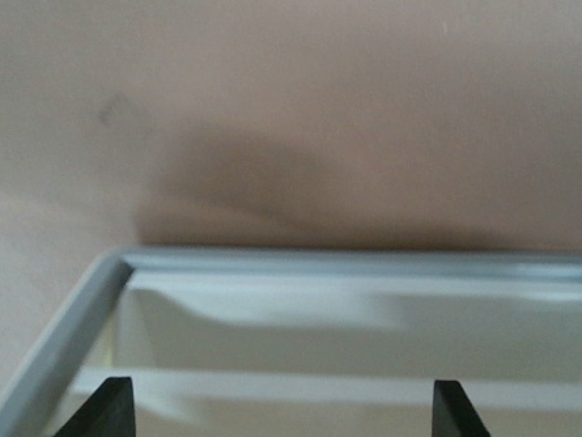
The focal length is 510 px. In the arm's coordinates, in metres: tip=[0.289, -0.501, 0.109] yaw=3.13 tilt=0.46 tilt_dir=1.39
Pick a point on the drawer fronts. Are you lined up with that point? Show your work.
Drawer fronts: pixel (377, 387)
Spot straight below the gripper: (312, 216)
Error right in the picture ≈ 0.032 m
Error up in the picture ≈ -0.028 m
Picture right, in the arm's axes = (cos(yaw), sin(yaw)) = (cos(3.13), sin(3.13)) = (-1.000, 0.012)
Picture up, in the arm's axes = (-sin(yaw), cos(yaw)) = (-0.012, -1.000)
Move = error right × picture right + error up × picture up = 0.032 × (-1.000, 0.012) + (-0.028) × (-0.012, -1.000) = (-0.032, 0.028) m
Target = tip + move = (0.289, -0.501) + (-0.032, 0.028) = (0.257, -0.473) m
Length of the move = √((-0.032)² + 0.028²) = 0.043 m
Lined up (within 0.02 m)? 0.043 ≥ 0.02, so no
